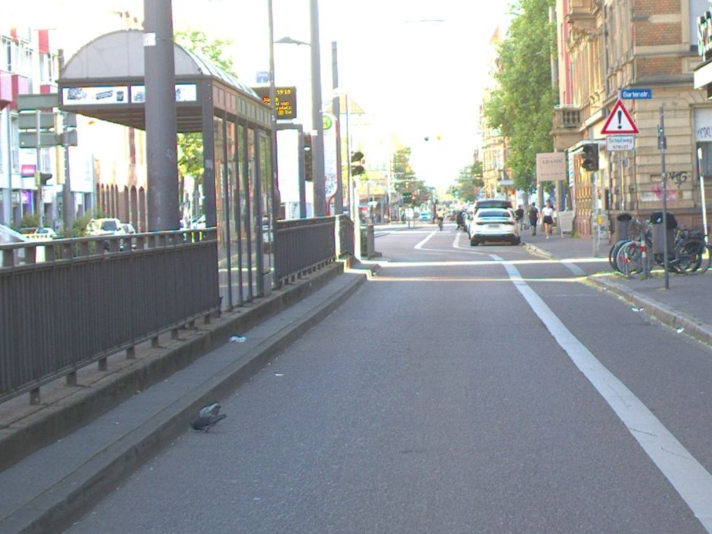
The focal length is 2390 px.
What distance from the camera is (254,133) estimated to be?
27995 mm

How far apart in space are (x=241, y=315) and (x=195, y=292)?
3986 millimetres

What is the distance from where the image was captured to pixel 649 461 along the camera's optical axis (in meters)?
14.1

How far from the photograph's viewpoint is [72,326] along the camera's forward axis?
1511 cm

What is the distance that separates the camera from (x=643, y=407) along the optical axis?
17707 millimetres

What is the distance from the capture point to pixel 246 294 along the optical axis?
2665cm

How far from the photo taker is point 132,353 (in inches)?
692

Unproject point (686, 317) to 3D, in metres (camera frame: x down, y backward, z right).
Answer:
(0.66, -31.29, 4.34)

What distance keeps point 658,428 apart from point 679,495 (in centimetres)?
366

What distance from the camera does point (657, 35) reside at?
68017 mm

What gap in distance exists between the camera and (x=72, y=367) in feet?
49.4

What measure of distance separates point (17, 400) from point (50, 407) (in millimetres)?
1235

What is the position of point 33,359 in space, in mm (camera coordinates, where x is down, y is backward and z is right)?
(520, -13692, -1826)

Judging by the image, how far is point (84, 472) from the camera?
12531mm

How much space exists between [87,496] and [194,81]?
14.0m

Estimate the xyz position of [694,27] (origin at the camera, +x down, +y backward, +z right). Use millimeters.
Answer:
(-6777, -67698, 9622)
